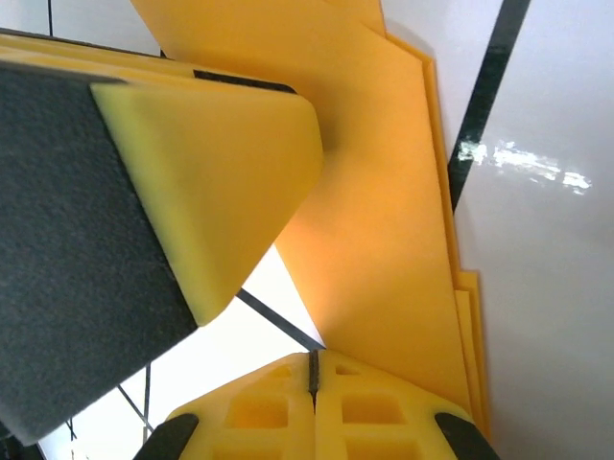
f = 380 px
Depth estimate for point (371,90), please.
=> 73 mm.
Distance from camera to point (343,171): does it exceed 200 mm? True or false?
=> False.
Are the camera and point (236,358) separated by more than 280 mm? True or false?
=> False.
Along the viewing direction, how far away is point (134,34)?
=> 128 mm.
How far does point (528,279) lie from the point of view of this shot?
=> 63 mm.
